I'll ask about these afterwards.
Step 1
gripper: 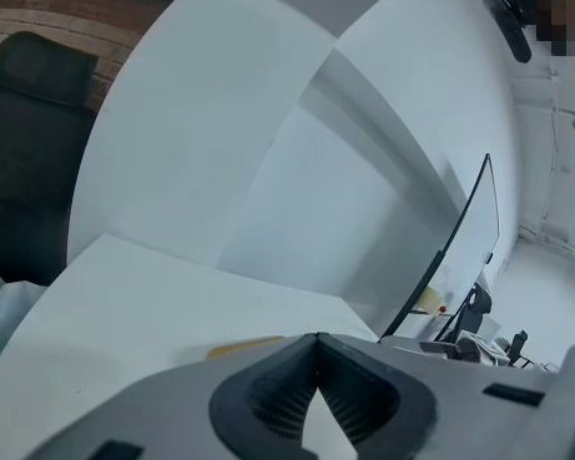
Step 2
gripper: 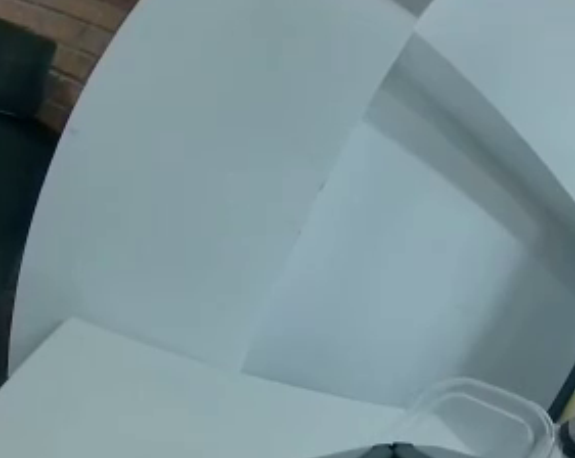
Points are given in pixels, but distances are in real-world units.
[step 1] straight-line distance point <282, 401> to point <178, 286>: 14.1 inches
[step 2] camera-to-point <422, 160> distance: 28.2 inches
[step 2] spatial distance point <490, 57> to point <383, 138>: 11.8 inches
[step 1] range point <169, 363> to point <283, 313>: 11.2 inches
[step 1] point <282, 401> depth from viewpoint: 2.7 inches
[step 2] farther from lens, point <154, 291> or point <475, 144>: Point <475, 144>
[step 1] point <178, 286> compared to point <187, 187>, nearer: Point <178, 286>
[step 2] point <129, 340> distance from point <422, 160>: 28.1 inches
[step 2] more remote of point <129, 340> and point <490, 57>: Point <490, 57>
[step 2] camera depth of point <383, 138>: 27.6 inches
